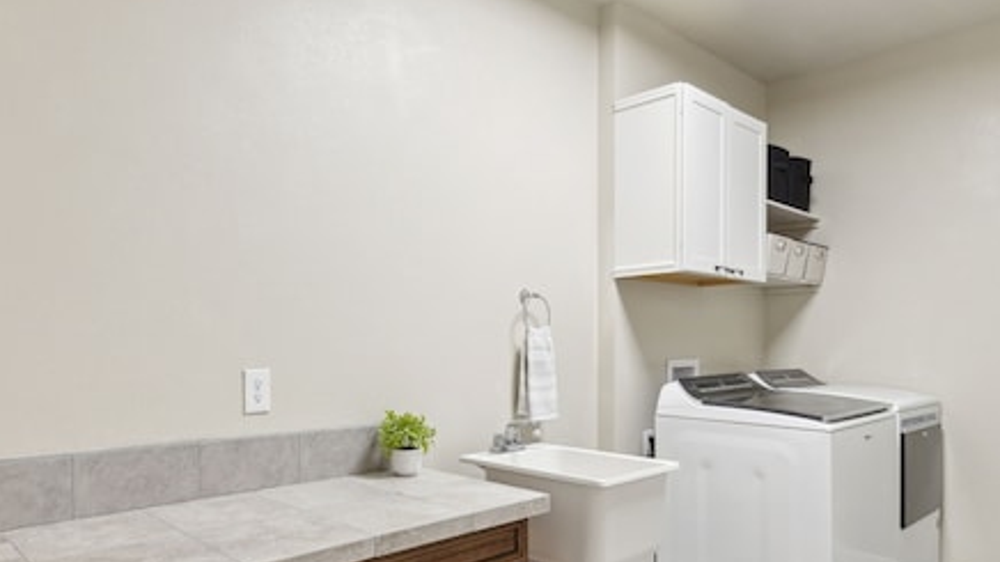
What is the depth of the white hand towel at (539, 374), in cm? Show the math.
Endpoints: (539, 326), (538, 423)
Physical size ≈ 35.4 cm
Size in pixels = √((539 - 538)² + (423 - 326)²) = 97 px
Focal length ≈ 710 px
Depth = focal length · physical size / size in pixels = 710 · 35.4 / 97 = 259.1 cm
